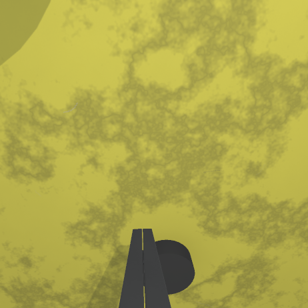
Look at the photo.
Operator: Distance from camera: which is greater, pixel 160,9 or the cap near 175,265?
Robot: The cap near 175,265
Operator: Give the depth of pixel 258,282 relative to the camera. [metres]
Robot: 0.231 meters
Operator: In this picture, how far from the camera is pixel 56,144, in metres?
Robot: 0.167 meters
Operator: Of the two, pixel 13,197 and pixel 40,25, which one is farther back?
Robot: Pixel 13,197
